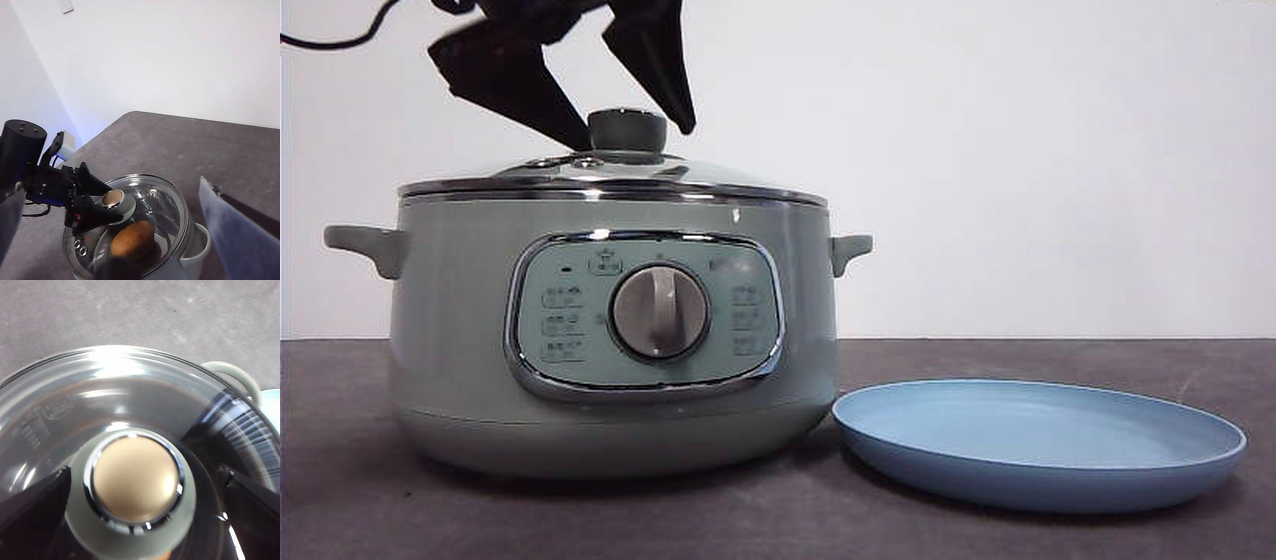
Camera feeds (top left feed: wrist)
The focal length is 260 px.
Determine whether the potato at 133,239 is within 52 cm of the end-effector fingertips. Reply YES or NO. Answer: YES
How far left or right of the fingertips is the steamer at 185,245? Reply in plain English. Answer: The left/right displacement of the steamer at 185,245 relative to the tool tip is 4.3 in to the right.
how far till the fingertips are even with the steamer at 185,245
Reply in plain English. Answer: The fingertips would come level with the steamer at 185,245 after a forward move of 7.8 in.
